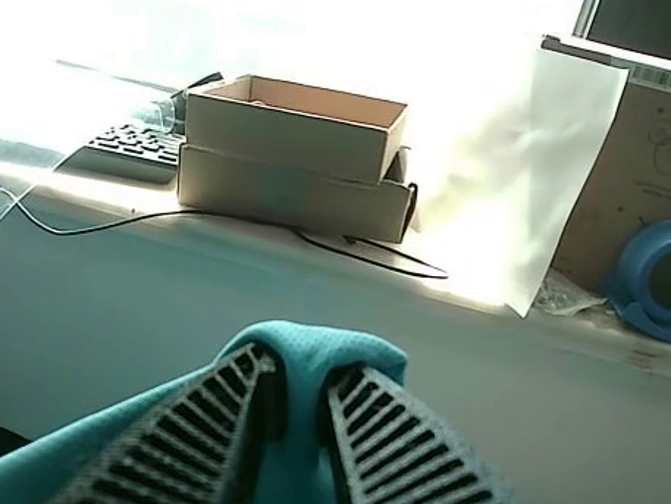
The larger brown carton at (667, 162) is at a depth of 0.589 m.
Looking through the camera, the spot at (107, 500) is about 0.088 m away.
The range from the camera to the spot at (244, 41) is 0.954 m.
Of the spot at (425, 63) and the spot at (171, 478), the shallower in depth is the spot at (171, 478).
As the crow flies, the larger brown carton at (667, 162) to the spot at (107, 500) is 0.604 m.
The depth of the spot at (514, 91) is 0.641 m.
